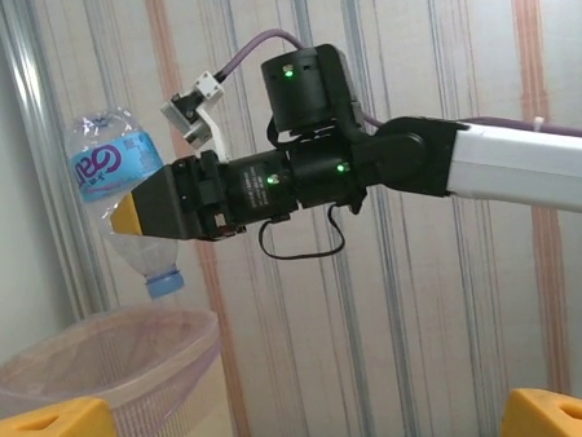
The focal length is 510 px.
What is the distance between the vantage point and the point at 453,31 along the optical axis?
68.5cm

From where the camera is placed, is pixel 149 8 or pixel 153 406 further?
pixel 149 8

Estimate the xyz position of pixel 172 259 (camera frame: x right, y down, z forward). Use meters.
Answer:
(-0.108, 0.037, 0.463)

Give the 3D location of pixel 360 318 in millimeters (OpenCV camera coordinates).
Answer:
(111, 160, 800)

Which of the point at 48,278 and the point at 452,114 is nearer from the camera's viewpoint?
the point at 452,114

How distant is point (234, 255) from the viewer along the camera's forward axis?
33.02 inches

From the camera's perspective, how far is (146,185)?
401 millimetres

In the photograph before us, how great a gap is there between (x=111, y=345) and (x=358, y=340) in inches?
15.18

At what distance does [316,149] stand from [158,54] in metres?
0.499

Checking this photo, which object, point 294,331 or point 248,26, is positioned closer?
point 248,26

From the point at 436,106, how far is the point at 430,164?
1.186 ft

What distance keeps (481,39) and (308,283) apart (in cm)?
43.7

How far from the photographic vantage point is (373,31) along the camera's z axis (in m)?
0.713

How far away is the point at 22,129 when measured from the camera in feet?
2.999

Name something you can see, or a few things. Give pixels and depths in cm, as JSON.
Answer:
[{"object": "bottle", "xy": [114, 167], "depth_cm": 44.0}]

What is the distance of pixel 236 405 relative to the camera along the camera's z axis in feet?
2.937

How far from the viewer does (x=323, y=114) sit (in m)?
0.405

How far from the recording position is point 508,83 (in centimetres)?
67.9
